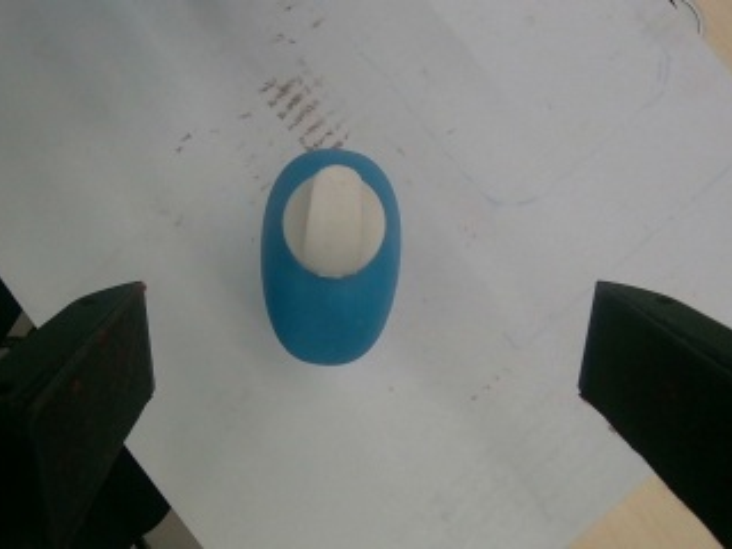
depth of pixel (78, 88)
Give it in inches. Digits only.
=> 13.5
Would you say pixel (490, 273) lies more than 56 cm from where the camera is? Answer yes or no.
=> No
